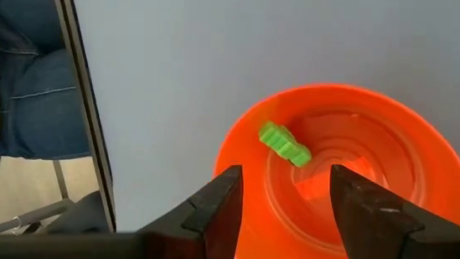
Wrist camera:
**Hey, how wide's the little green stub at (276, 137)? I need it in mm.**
12 millimeters

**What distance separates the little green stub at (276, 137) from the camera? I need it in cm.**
14.6 centimeters

